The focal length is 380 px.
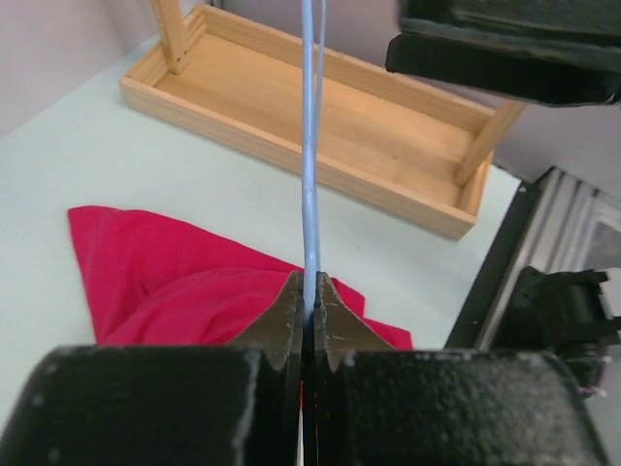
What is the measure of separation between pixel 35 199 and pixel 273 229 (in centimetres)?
33.5

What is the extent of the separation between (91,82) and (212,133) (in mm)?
246

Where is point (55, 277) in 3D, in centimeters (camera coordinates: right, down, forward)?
(-33.0, 5.3, 48.0)

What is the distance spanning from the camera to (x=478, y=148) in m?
0.541

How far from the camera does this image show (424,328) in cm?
49.7

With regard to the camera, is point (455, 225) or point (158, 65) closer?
point (455, 225)

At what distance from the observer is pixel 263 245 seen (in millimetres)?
527

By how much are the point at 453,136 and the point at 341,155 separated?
0.676 ft

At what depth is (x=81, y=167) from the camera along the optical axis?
0.557 metres

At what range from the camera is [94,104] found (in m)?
0.613

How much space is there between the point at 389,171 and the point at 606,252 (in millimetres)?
353

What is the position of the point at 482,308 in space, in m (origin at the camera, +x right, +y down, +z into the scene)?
(0.233, 0.100, 0.521)

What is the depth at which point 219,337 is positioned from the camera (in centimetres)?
39.3

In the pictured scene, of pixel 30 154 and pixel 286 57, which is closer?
pixel 30 154

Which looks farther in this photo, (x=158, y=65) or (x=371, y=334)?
(x=158, y=65)

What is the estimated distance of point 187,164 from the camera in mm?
577

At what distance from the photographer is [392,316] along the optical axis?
19.69 inches
